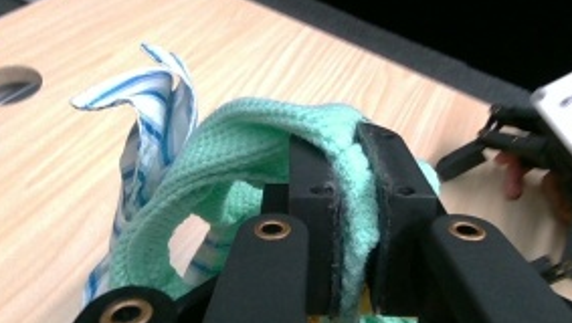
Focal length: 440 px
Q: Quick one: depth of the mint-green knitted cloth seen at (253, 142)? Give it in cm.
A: 11.4 centimetres
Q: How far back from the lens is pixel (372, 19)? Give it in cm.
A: 135.5 centimetres
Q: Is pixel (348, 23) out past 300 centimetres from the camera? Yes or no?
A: No
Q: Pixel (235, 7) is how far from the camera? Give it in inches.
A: 19.0 inches
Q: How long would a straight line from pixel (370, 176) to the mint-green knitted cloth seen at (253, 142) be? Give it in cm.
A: 3.7 centimetres
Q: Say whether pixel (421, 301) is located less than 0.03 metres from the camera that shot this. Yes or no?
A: No
